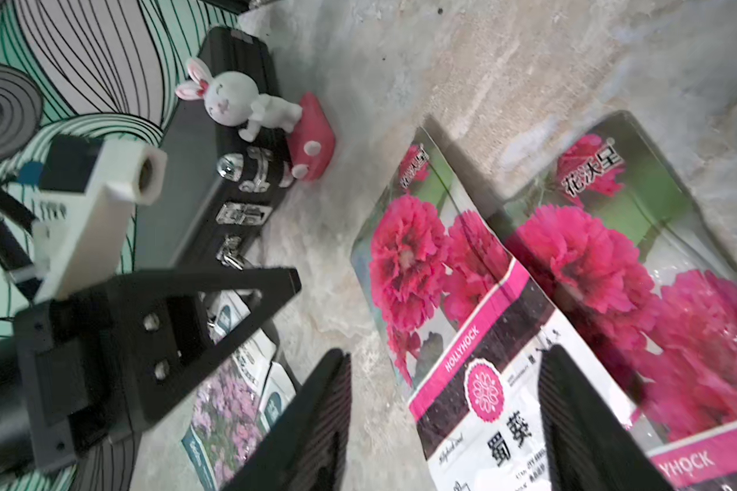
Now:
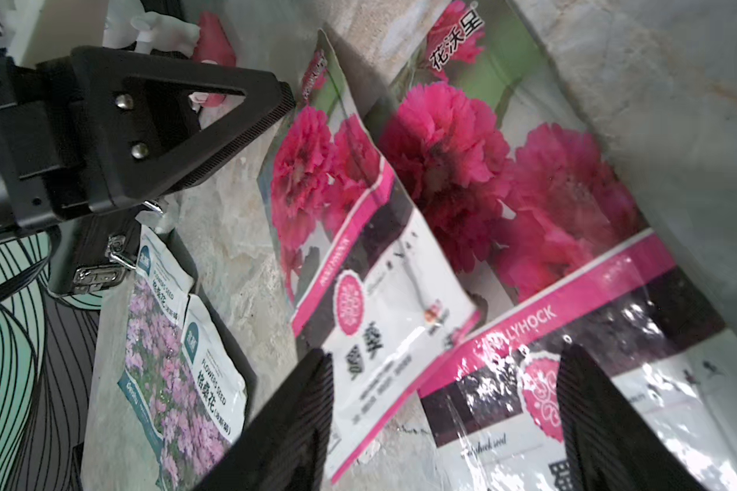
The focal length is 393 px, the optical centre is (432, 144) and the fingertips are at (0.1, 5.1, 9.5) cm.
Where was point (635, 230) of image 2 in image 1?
out of view
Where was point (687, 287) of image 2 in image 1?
out of view
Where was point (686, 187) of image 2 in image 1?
out of view
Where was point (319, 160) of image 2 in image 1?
[432, 250]
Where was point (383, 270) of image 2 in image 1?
[525, 363]
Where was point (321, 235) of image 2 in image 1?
[443, 322]
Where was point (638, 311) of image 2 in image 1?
out of view
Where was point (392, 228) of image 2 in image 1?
[529, 325]
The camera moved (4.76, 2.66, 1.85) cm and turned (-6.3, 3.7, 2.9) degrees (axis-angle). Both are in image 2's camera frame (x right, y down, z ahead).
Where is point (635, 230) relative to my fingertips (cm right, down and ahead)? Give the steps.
In image 1: out of view, so can't triangulate
Estimated depth ~ 11.2 cm
Right of the camera ~ 5.8 cm
Down from the camera ~ 2.3 cm
From the fingertips = (right, down, depth) - fingertips = (5.8, 2.3, 11.2) - (0.1, 5.1, 9.5) = (5.7, -2.8, 1.7) cm
Between the fingers? no
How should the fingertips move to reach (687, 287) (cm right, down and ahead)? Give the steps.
In image 1: out of view, so can't triangulate
Estimated depth ~ 10.3 cm
Right of the camera ~ 6.7 cm
Down from the camera ~ 3.5 cm
From the fingertips = (right, down, depth) - fingertips = (6.7, 3.5, 10.3) - (0.1, 5.1, 9.5) = (6.6, -1.6, 0.8) cm
Between the fingers? no
